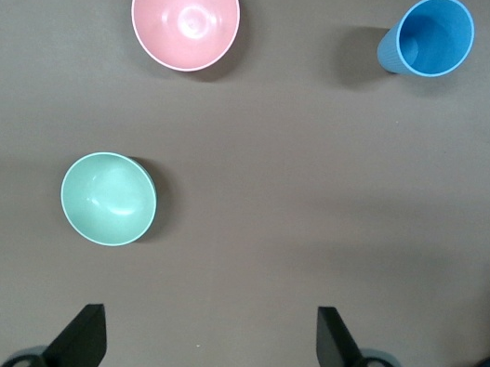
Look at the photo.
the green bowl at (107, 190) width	13.0 cm
